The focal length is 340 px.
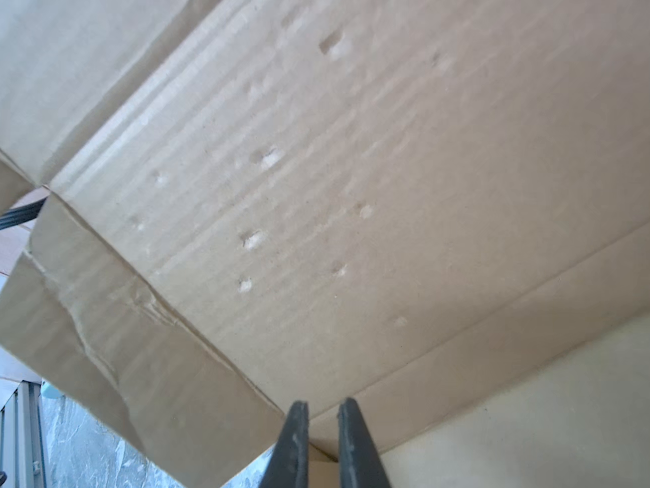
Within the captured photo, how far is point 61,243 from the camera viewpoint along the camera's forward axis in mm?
112

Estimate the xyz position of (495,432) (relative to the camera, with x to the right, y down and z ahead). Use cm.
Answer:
(8.8, 9.1, 17.9)

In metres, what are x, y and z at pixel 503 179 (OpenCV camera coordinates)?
(0.059, -0.020, 0.111)

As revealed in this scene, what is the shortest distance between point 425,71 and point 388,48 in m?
0.012

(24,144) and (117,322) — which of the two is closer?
(24,144)

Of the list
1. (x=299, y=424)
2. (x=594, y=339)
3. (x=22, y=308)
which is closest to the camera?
(x=299, y=424)

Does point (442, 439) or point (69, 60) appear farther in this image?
point (442, 439)

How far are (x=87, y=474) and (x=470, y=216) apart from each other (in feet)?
1.453

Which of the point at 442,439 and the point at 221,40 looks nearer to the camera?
the point at 221,40

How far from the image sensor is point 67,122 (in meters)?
0.095

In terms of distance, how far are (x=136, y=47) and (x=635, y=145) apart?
0.507ft

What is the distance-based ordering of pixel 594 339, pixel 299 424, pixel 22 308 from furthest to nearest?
pixel 594 339 > pixel 22 308 > pixel 299 424

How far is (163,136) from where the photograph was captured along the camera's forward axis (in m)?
0.099

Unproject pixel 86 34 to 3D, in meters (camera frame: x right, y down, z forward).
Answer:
(-0.062, -0.051, 0.084)

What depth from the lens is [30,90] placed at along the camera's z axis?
0.294ft

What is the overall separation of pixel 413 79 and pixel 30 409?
0.704 m

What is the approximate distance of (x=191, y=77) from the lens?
9.1 centimetres

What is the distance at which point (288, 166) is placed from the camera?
0.105 metres

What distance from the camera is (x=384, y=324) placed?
14.4cm

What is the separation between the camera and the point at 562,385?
0.565 ft

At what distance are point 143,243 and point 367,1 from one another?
0.099m

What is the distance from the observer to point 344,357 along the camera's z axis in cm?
15.3

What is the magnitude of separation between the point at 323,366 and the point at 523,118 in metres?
0.120
